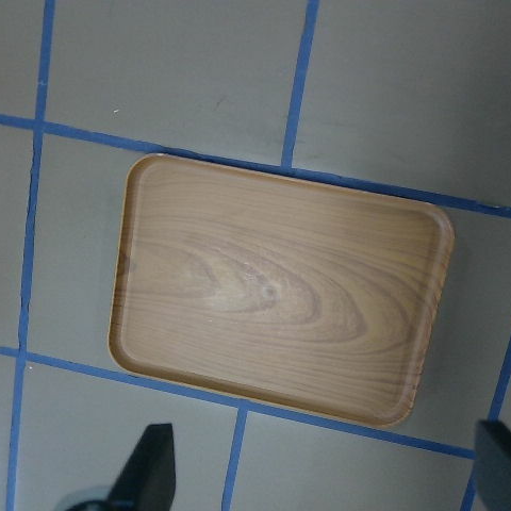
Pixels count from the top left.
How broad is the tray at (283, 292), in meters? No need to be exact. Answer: 0.31
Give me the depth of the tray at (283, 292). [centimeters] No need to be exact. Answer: 47
